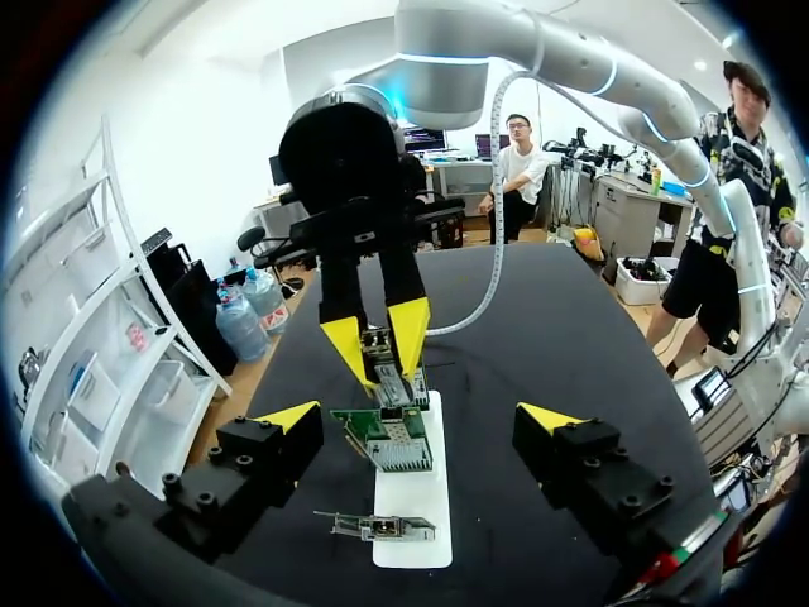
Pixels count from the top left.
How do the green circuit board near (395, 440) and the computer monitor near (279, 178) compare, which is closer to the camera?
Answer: the green circuit board
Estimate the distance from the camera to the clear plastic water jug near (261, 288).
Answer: around 151.2 cm
